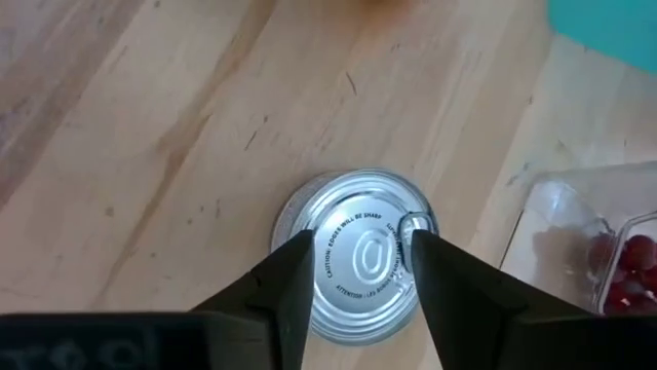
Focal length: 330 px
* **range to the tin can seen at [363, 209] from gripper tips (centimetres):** 4.0
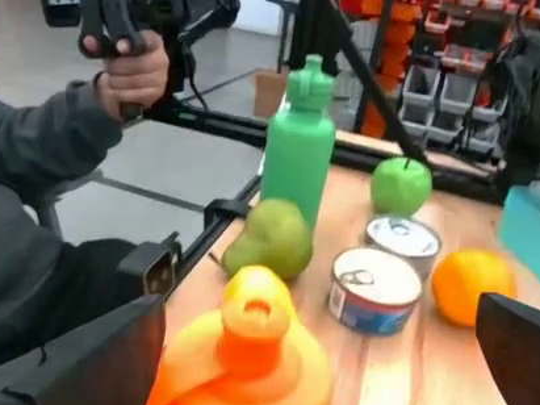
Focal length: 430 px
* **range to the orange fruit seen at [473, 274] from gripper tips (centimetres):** 32.2
